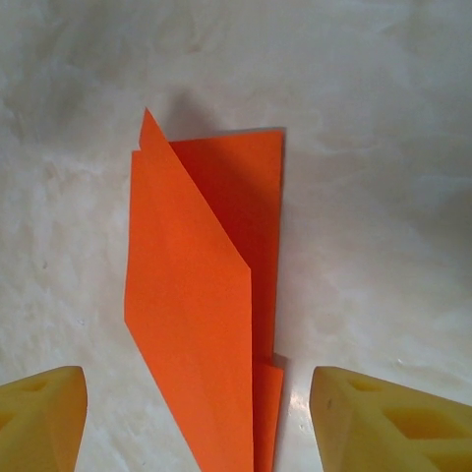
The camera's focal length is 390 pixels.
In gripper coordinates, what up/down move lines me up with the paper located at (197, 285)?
Down 0.021 m
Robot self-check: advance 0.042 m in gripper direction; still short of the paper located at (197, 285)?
Yes
